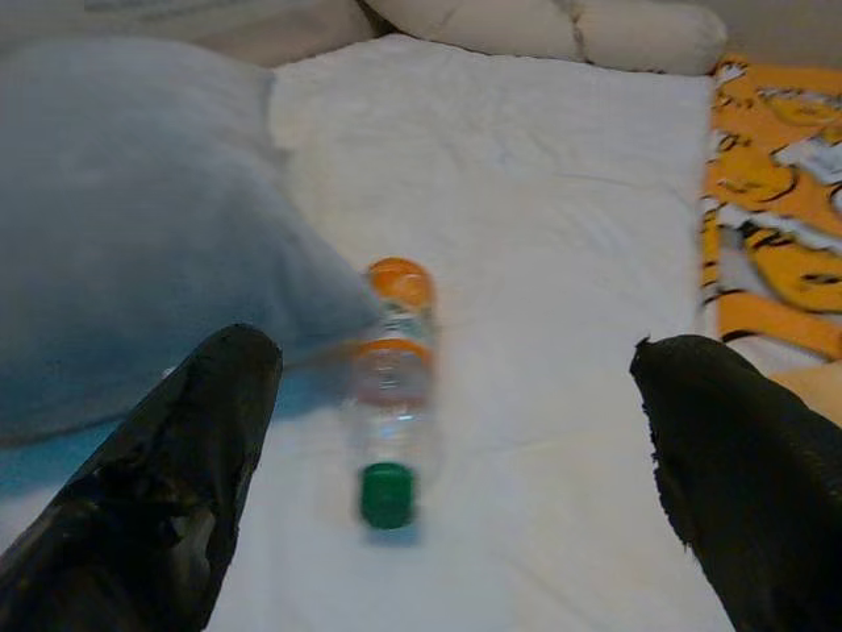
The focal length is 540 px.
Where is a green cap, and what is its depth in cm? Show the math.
Position in the image: (387, 483)
Endpoints: (386, 462), (386, 528)
Apparent size = 528 - 462 = 66 px
True size ≈ 3.2 cm
Depth = focal length · true size / apparent size = 540 · 3.2 / 66 = 26.2 cm
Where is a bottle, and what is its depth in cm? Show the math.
Position in the image: (390, 400)
Endpoints: (351, 392), (431, 395)
Apparent size = √((431 - 351)² + (395 - 392)²) = 80 px
True size ≈ 4.9 cm
Depth = focal length · true size / apparent size = 540 · 4.9 / 80 = 33.1 cm
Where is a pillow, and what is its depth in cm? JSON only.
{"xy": [153, 233], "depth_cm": 27.2}
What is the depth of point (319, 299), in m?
0.295
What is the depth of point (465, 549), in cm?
28.1
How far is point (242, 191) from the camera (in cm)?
29.2
